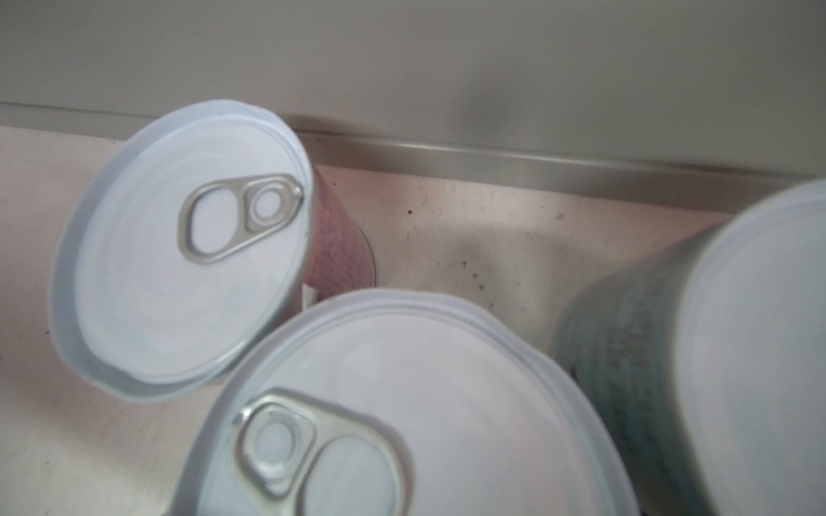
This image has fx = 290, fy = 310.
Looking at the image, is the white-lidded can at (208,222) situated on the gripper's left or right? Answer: left
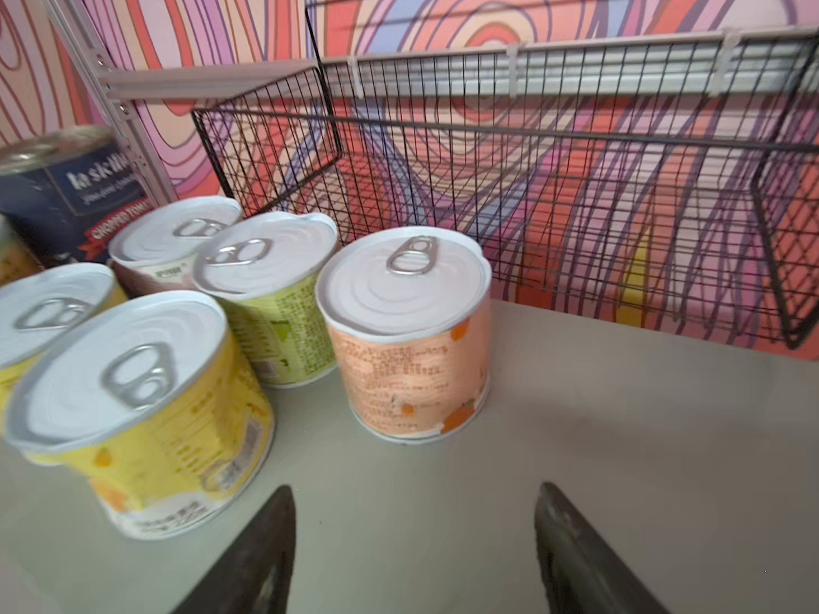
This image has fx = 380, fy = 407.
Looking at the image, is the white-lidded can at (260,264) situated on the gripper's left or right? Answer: left
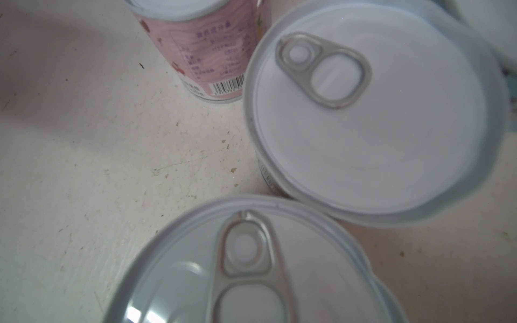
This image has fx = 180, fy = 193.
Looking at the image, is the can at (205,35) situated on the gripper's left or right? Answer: left
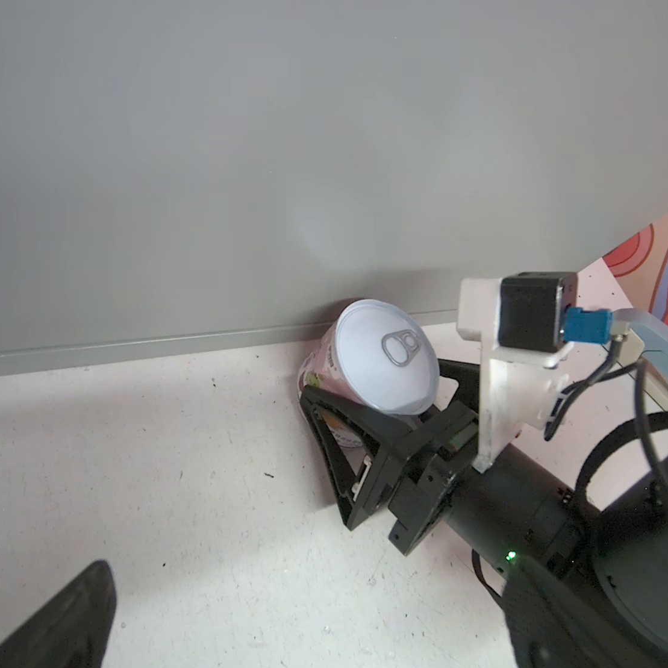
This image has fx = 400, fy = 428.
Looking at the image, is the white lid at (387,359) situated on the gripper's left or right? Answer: right
